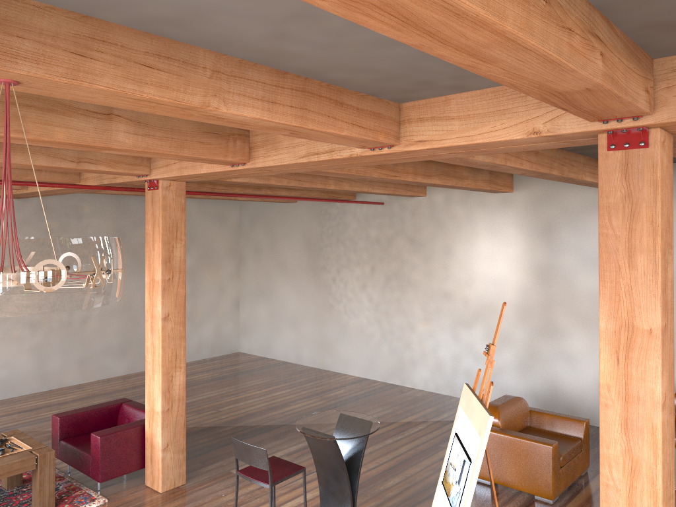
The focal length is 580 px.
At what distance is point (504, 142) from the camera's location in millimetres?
3356

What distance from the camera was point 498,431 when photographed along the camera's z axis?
19.2ft

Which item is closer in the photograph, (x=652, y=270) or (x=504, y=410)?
(x=652, y=270)

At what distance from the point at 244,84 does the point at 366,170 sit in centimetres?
317

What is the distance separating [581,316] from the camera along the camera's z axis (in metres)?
7.81

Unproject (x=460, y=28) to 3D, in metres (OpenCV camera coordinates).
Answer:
(0.33, -0.54, 1.58)

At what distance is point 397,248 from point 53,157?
598 cm

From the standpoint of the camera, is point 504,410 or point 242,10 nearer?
point 242,10

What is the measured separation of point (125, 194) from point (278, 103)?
253 inches

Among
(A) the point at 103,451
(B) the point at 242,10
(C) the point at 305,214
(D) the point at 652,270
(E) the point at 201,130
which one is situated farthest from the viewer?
(C) the point at 305,214

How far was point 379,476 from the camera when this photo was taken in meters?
6.12

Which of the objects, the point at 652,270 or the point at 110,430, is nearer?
the point at 652,270

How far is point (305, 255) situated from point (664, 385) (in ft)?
28.1

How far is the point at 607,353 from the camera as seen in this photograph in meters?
3.02

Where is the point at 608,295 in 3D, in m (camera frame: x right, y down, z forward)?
(1.40, 0.36, 3.02)

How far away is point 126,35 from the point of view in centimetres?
232

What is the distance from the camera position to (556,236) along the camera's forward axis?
8.04 meters

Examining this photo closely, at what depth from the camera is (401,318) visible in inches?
383

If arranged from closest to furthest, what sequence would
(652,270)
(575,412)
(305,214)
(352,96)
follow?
(652,270)
(352,96)
(575,412)
(305,214)

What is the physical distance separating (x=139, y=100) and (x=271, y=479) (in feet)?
9.97

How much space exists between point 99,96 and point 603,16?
1.99m

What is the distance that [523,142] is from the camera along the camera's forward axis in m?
3.38

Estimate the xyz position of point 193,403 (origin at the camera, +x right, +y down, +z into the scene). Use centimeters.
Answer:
(-216, 264, 872)
